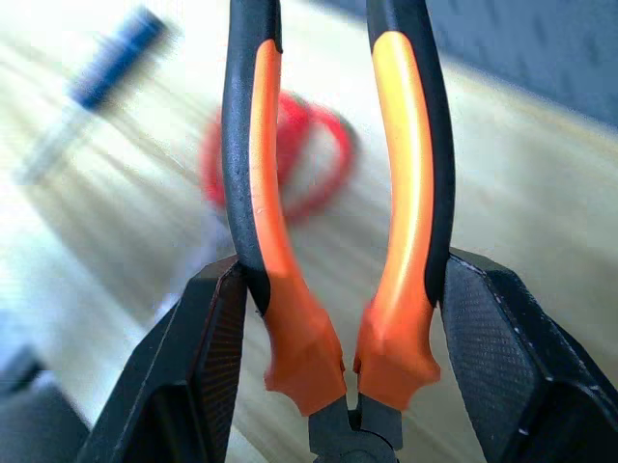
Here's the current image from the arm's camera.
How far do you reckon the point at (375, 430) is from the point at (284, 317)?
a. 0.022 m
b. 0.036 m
b. 0.036 m
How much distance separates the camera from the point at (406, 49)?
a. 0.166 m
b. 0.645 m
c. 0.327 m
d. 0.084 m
d. 0.084 m
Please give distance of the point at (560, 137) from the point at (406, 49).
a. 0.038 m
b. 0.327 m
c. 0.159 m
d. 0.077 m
c. 0.159 m
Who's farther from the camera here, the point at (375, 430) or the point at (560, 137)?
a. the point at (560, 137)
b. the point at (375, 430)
a. the point at (560, 137)
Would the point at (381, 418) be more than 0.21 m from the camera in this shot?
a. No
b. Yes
a. No
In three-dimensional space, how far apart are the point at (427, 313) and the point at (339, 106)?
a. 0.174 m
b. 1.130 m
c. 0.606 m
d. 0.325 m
a. 0.174 m
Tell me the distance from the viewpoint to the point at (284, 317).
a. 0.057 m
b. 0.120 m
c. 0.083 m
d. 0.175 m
c. 0.083 m
